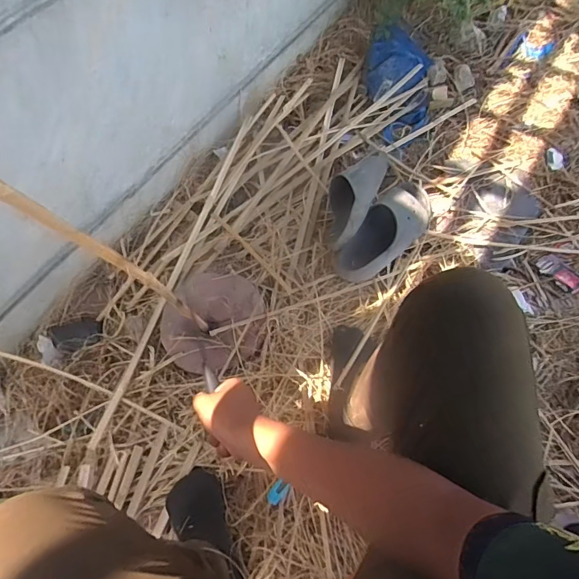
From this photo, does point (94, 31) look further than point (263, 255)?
No

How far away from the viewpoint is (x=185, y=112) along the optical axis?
1024mm

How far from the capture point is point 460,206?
105.2 cm

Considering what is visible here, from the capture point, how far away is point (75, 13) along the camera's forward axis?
70.7 centimetres

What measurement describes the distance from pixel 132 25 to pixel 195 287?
50.1 cm

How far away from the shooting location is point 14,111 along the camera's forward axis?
0.709 meters

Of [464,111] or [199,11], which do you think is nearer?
[199,11]

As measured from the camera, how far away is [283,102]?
1.215 meters

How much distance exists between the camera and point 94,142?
866 mm

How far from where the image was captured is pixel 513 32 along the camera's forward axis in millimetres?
1281

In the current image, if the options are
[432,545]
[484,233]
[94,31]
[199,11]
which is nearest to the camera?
[432,545]

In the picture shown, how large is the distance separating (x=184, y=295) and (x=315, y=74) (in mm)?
829

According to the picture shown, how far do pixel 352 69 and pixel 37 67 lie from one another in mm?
868

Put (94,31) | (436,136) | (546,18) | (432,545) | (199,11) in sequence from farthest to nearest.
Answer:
(546,18) > (436,136) > (199,11) > (94,31) > (432,545)

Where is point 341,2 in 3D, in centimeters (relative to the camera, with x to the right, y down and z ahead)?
(16.0, -87.7, 131.3)

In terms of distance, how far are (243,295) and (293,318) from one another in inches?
4.49

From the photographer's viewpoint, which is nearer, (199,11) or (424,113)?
(199,11)

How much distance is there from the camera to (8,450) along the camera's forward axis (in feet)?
2.816

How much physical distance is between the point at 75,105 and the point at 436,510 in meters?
0.848

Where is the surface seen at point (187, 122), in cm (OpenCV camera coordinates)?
(-24.5, -40.4, 104.5)

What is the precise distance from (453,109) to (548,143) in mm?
264

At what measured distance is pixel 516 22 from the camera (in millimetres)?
1296

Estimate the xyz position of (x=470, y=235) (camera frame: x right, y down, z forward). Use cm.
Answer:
(42.1, -12.6, 99.4)
